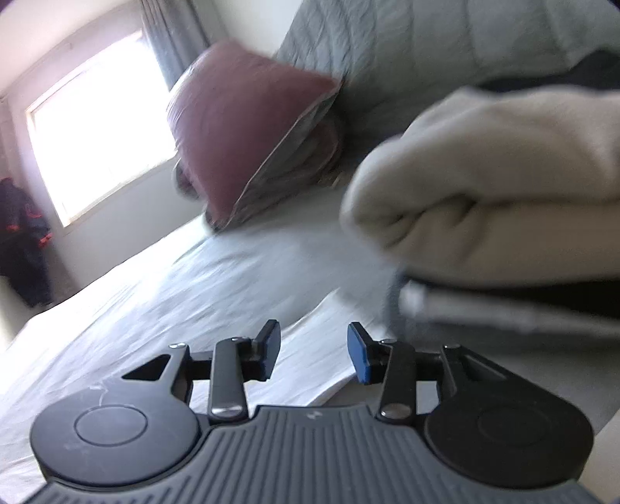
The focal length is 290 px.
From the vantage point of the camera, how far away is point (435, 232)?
11.9 centimetres

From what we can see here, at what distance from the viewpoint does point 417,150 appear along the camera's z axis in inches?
4.39

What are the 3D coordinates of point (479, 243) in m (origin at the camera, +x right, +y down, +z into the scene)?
(0.071, -0.004, 0.107)

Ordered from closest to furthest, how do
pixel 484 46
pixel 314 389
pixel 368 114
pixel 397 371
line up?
pixel 397 371 < pixel 314 389 < pixel 484 46 < pixel 368 114

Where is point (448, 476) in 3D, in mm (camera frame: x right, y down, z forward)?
(25, 40, 35)

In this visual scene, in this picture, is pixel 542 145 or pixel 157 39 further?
pixel 157 39

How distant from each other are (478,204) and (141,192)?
251.8cm

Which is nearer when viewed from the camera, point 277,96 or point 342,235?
point 342,235

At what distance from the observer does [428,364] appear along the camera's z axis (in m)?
0.08

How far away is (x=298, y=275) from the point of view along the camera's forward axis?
0.35 meters

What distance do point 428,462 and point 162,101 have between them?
9.138 ft

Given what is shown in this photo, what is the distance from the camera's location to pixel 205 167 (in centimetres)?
61.1

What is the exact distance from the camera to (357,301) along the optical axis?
0.26 m

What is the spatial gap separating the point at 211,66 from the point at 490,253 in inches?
32.24

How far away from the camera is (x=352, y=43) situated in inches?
24.38

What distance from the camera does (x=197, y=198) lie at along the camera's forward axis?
0.82 m

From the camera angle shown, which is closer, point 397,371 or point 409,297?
point 397,371

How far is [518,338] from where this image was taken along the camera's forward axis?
124 millimetres

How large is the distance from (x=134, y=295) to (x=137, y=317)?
0.558ft

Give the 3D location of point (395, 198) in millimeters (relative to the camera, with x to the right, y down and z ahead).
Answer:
(37, -23, 120)

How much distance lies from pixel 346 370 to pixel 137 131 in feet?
8.80

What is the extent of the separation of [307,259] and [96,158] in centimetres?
260.7

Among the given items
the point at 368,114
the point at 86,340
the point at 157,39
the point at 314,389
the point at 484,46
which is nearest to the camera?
the point at 314,389
